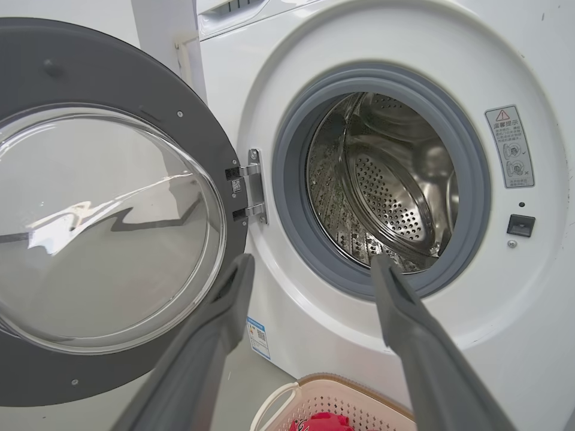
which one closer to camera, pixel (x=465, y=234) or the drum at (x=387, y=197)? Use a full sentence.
Measured from the camera, the closer of pixel (x=465, y=234) and the drum at (x=387, y=197) is pixel (x=465, y=234).

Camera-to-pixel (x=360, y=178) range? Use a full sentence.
Pixel (x=360, y=178) appears at a camera distance of 83.4 centimeters.

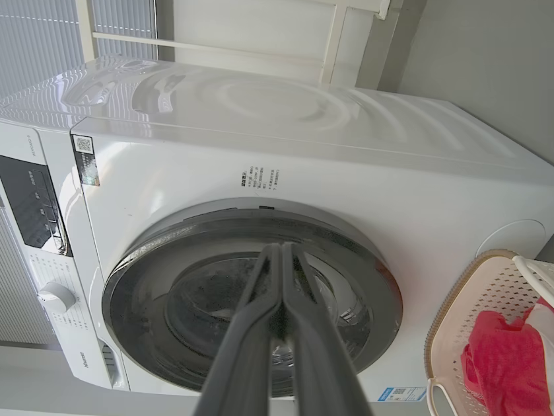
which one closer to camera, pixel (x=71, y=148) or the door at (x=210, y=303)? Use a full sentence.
Measured from the camera, the closer of pixel (x=71, y=148) and the door at (x=210, y=303) is pixel (x=71, y=148).

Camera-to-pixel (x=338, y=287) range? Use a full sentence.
Pixel (x=338, y=287) appears at a camera distance of 49.5 centimeters.

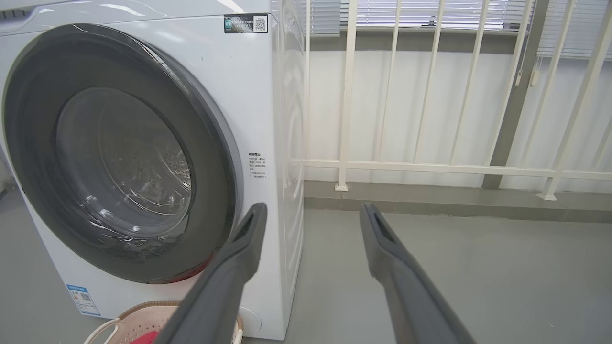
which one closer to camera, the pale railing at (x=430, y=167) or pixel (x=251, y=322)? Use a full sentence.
Measured from the camera, the closer of the pale railing at (x=430, y=167) and pixel (x=251, y=322) is pixel (x=251, y=322).

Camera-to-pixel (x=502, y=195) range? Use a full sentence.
Pixel (x=502, y=195) appears at a camera distance of 133.8 centimeters.

